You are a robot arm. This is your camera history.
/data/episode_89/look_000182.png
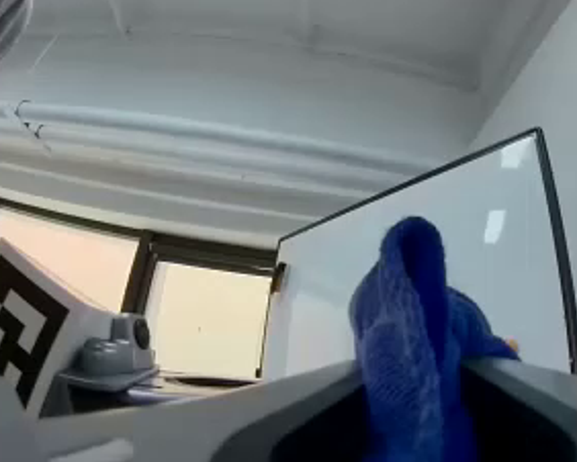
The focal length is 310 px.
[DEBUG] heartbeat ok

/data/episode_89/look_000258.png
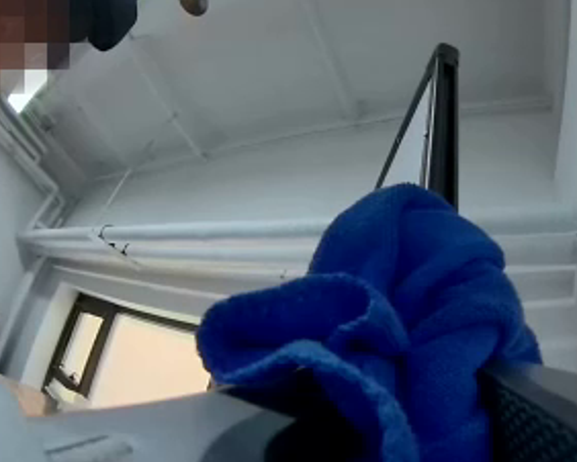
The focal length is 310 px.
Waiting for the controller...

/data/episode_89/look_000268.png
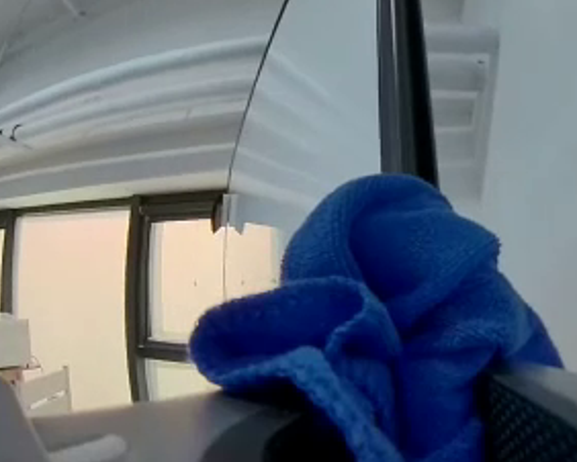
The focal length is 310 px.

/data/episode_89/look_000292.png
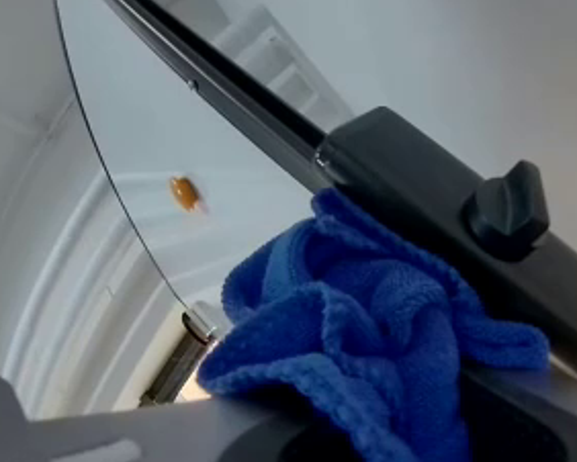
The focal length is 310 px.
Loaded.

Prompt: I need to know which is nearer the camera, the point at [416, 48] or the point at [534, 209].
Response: The point at [534, 209].

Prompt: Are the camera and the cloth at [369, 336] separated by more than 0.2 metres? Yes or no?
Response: No.

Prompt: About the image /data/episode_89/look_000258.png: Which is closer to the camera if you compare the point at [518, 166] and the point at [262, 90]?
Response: The point at [518, 166].

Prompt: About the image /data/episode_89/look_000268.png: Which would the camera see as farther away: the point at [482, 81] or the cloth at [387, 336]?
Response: The point at [482, 81].

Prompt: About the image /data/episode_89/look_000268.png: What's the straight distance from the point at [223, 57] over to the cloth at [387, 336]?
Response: 1.19 metres.

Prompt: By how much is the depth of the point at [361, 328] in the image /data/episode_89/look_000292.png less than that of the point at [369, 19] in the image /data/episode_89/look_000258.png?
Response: 1.50 metres.

